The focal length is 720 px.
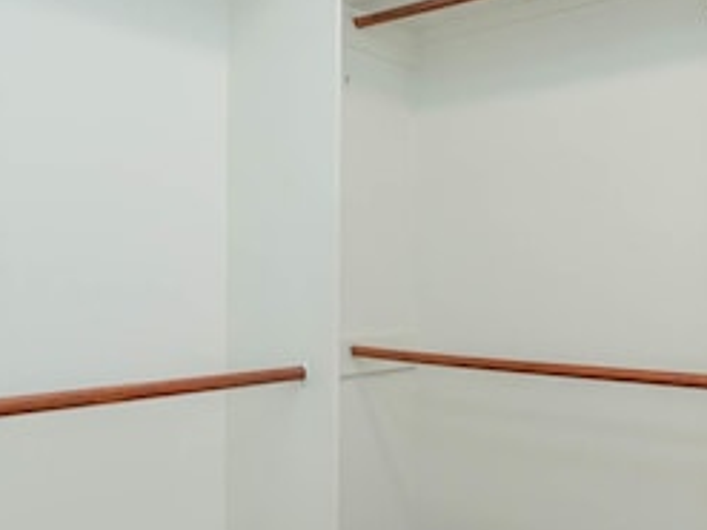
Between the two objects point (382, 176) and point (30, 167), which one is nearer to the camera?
point (30, 167)

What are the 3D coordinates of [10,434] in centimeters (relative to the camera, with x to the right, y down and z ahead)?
(-75, 38, 172)

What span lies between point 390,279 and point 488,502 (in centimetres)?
86

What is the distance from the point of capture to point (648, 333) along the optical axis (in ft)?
6.78

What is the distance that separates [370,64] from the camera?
2.53 meters

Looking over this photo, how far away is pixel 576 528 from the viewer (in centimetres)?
222

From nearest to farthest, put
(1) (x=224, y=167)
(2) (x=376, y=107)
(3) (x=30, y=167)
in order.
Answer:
(3) (x=30, y=167), (1) (x=224, y=167), (2) (x=376, y=107)

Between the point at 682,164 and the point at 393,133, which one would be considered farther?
the point at 393,133

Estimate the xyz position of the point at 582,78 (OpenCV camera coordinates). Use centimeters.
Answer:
(75, -60, 223)

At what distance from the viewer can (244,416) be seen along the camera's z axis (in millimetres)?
2029

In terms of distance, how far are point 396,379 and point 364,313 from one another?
0.29 metres

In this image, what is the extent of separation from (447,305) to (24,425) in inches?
55.0

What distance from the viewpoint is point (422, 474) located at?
2.64m

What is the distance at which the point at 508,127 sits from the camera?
2.42 metres

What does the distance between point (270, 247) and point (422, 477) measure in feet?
3.83

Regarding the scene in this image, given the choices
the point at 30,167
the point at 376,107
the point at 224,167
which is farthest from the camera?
the point at 376,107

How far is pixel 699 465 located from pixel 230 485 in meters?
1.34

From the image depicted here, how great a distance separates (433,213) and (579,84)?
702 mm

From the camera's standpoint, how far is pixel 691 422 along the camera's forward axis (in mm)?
1977

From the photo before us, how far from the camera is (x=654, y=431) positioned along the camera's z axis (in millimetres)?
2051

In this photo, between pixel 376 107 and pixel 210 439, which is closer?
pixel 210 439

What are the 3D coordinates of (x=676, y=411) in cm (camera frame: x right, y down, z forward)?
(97, 43, 201)

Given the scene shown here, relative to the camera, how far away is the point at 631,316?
2.11 m
